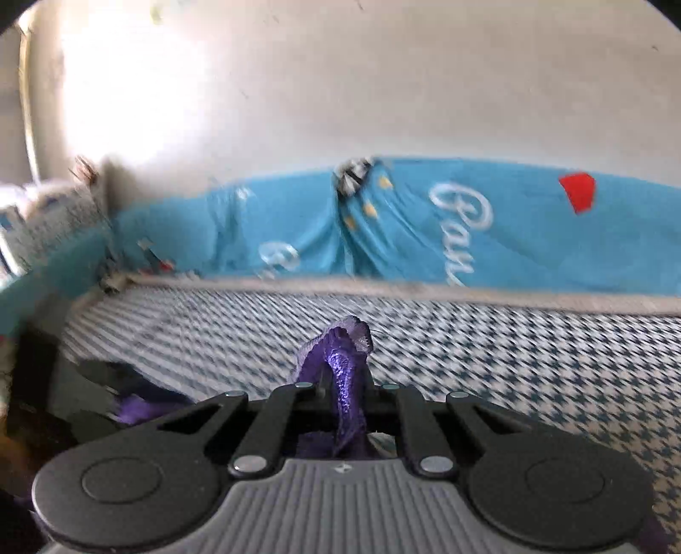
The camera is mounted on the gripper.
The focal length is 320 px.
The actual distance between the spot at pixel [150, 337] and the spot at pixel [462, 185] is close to 52.7 centimeters.
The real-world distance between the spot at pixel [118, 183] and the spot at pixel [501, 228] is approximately 101.5 centimeters.
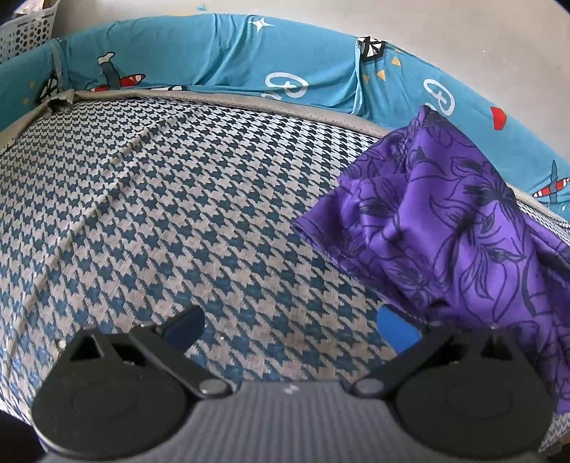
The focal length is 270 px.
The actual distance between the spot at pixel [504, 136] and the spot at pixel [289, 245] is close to 57.6 centimeters.
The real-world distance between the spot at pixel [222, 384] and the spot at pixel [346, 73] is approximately 49.2 centimeters.
